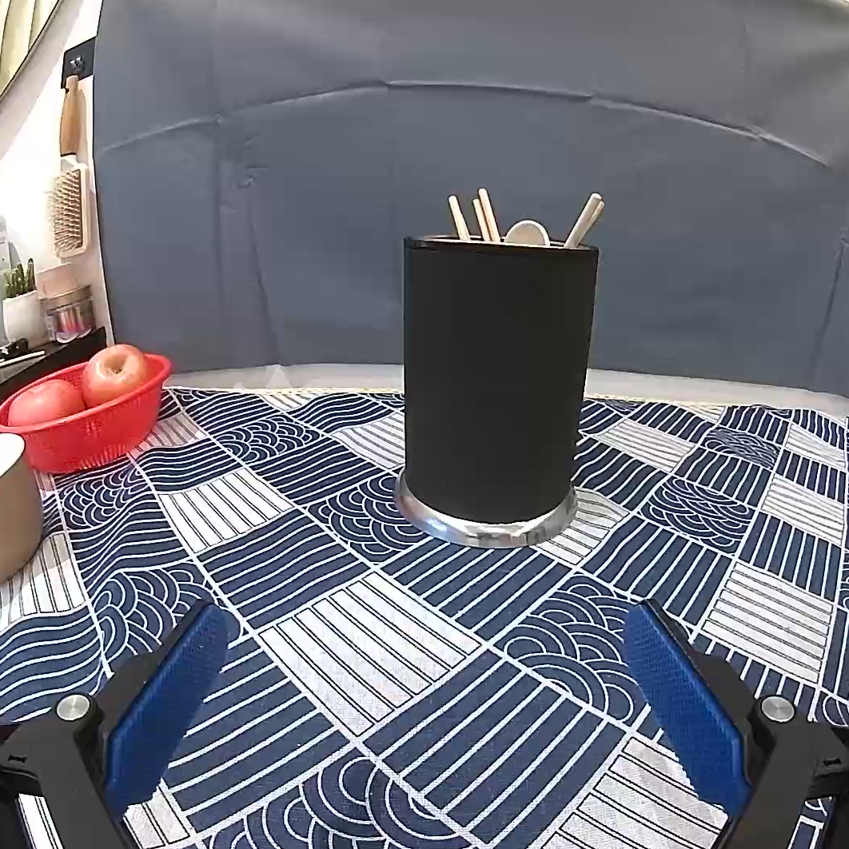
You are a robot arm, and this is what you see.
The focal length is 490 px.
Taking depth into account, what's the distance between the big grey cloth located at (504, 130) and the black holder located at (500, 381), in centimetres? 34.4 centimetres
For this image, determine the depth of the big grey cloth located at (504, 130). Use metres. 0.406 metres
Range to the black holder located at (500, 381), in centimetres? 23.5 centimetres
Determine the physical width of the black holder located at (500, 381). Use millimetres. 97 millimetres
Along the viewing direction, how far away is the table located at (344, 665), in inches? 7.8 inches
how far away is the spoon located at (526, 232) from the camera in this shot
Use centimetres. 27.5 centimetres
